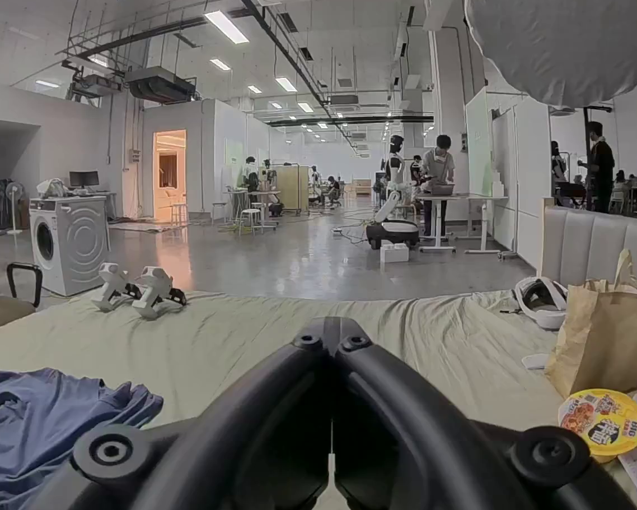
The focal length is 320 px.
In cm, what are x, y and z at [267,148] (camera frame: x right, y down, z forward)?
(-128.6, -262.2, 755.6)

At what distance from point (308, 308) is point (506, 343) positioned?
2.299 ft

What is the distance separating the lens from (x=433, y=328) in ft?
3.196

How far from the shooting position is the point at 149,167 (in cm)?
713.5

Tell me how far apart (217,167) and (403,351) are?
7.086 metres

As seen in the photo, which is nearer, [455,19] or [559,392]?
[559,392]

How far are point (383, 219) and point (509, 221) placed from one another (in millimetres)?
1693

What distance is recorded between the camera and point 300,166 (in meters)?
7.085

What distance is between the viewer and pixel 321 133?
7.283 metres

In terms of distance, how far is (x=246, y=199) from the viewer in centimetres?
670.4

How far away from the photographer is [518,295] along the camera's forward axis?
0.985m

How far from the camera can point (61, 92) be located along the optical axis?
17.452 ft

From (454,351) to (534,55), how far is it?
1.138 meters

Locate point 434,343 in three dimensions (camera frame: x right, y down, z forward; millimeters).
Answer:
(328, 268, 876)

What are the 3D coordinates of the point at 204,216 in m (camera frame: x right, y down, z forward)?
(-2.706, -0.851, 7.236)

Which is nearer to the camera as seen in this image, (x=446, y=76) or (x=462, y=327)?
(x=462, y=327)

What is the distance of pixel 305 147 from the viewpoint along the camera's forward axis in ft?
24.095

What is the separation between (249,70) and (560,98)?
7.892 metres

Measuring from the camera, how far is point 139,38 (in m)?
4.354

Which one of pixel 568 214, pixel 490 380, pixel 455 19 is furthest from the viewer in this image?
pixel 455 19

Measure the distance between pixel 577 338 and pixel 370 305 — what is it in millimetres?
783

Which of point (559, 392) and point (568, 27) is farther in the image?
point (568, 27)

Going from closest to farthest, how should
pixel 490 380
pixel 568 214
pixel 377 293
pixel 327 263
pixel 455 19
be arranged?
pixel 490 380, pixel 568 214, pixel 377 293, pixel 327 263, pixel 455 19
